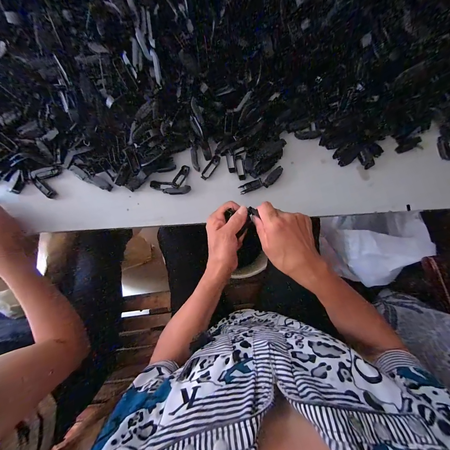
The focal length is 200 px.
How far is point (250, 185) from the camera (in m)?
0.40
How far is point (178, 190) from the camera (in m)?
0.40
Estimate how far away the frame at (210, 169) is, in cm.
41.6
